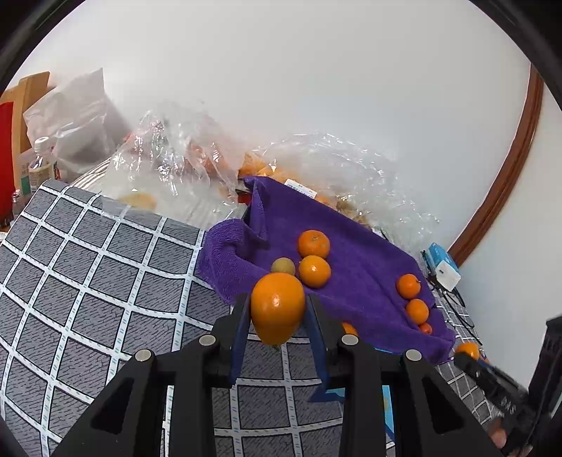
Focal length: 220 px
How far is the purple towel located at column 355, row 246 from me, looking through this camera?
About 14in
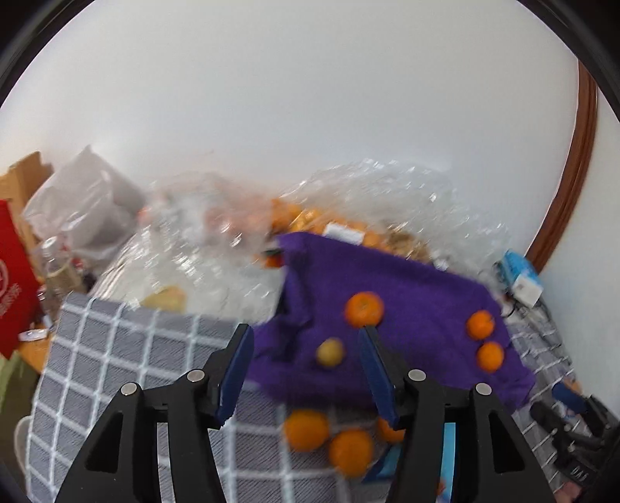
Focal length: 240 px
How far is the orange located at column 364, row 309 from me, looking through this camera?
About 9in
